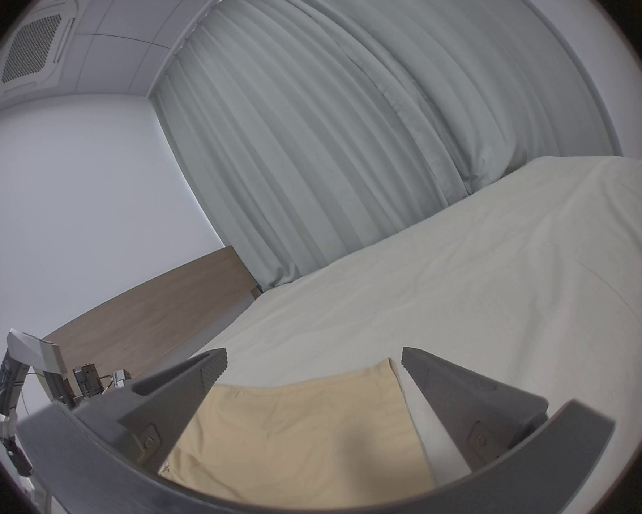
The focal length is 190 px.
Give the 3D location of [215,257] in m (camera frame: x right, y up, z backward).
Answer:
(-0.761, -0.003, -1.234)

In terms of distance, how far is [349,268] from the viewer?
84.3 cm

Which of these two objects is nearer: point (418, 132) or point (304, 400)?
point (304, 400)

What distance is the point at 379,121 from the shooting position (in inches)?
31.52

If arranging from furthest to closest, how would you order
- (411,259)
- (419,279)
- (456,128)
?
1. (456,128)
2. (411,259)
3. (419,279)

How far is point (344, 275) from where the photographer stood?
776 millimetres

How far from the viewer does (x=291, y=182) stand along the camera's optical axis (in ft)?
3.504

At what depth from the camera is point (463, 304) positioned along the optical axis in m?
0.251

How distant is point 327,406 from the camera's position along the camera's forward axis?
21.9 centimetres

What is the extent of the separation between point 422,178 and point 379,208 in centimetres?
27.6

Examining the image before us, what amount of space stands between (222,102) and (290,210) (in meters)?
0.965

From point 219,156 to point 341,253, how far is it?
1123 mm

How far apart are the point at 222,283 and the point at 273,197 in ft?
2.229

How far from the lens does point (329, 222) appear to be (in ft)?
3.634

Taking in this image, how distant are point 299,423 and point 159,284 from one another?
1.102m

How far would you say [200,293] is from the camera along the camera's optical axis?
1033mm

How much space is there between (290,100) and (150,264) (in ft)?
4.283

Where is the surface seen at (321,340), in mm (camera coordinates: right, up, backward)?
(3, -188, -401)

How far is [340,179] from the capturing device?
975 mm

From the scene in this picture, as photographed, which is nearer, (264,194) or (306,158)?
(306,158)

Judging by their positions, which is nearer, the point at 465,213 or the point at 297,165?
the point at 465,213

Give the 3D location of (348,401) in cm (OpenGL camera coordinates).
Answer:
(3.8, -19.3, -21.2)

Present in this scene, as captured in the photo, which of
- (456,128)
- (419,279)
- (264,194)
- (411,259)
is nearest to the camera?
(419,279)
